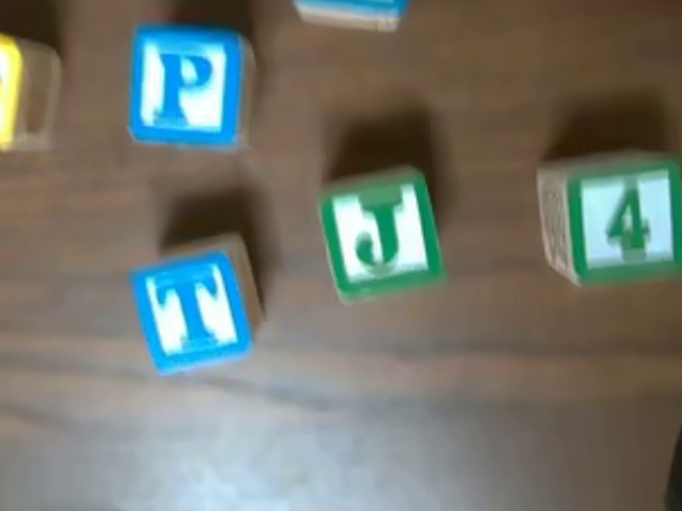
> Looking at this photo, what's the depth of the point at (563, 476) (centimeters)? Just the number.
24.8
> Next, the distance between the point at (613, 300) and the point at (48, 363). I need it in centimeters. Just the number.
18.6
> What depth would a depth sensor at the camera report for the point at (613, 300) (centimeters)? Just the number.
23.7
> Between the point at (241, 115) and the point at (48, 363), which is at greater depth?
point at (48, 363)
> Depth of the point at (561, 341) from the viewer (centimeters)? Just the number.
24.0
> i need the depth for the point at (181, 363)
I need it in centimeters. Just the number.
21.1
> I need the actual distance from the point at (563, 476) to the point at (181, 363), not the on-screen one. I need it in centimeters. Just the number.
13.1
